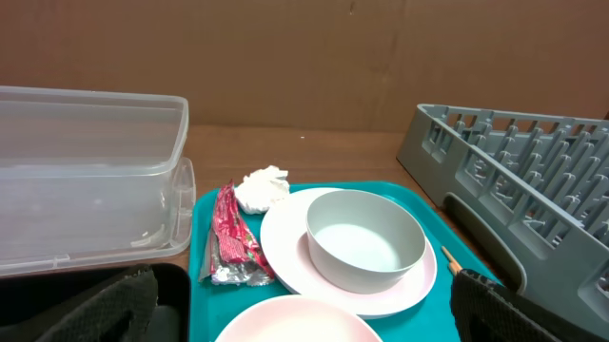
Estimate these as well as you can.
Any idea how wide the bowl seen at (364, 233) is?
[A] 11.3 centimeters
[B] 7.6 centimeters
[A]
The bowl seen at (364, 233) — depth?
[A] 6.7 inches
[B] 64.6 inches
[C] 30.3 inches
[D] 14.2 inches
[D]
